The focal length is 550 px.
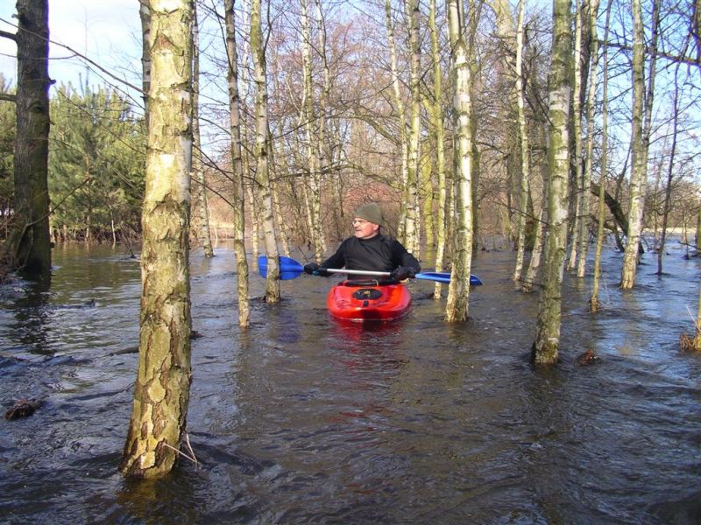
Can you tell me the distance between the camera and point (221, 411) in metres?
4.61

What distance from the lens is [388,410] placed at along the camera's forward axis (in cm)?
464

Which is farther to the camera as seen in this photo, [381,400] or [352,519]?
[381,400]

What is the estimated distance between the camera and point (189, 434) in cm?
404

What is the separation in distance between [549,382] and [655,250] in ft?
71.5

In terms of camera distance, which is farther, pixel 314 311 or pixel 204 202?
pixel 204 202

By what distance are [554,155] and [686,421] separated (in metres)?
2.57

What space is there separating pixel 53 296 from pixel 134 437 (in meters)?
8.96

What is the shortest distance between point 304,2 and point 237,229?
13.8m

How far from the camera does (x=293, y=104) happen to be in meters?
20.1

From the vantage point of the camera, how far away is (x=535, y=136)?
61.9ft

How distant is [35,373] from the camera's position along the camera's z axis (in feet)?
18.1

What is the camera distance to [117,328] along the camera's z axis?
313 inches

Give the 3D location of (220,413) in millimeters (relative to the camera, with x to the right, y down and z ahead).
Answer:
(-1081, 1256, 4562)

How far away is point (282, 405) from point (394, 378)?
133 centimetres

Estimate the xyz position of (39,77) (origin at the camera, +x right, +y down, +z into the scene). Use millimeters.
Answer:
(-7029, -4194, 12430)

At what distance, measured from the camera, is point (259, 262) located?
11.6 metres

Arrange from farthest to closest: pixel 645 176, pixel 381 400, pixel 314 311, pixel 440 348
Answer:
pixel 645 176, pixel 314 311, pixel 440 348, pixel 381 400

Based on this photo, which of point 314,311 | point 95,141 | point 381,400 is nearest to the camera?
point 381,400

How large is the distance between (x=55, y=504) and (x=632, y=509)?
324 cm

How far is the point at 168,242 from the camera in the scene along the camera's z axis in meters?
3.00

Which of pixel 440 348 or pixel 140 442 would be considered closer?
pixel 140 442

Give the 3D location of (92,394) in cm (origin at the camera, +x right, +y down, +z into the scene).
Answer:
(-233, 119, 495)
